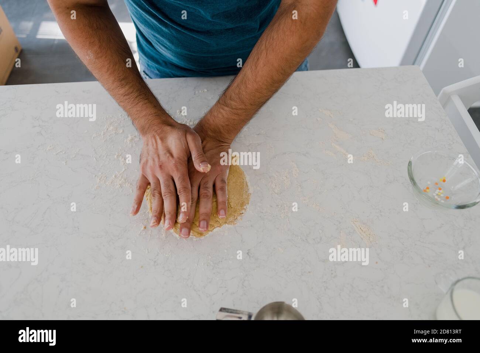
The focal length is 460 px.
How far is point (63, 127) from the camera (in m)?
0.947
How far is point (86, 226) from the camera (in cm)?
82.2
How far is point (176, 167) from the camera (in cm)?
85.0
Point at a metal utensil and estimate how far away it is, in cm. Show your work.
Location: (262, 313)
Edges: (216, 315), (299, 312)
Apparent size = sqrt((299 - 216)^2 + (315 - 312)^2) = 83 px
Real size ≈ 12.3 cm
Distance = focal length * real size / apparent size = 460 * 12.3 / 83 = 68.2 cm
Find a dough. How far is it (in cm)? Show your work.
Location: (232, 203)
Edges: (150, 215), (247, 191)
Apparent size = sqrt((247 - 150)^2 + (215 - 191)^2) = 100 px
Real size ≈ 18.3 cm
Distance = focal length * real size / apparent size = 460 * 18.3 / 100 = 84.2 cm
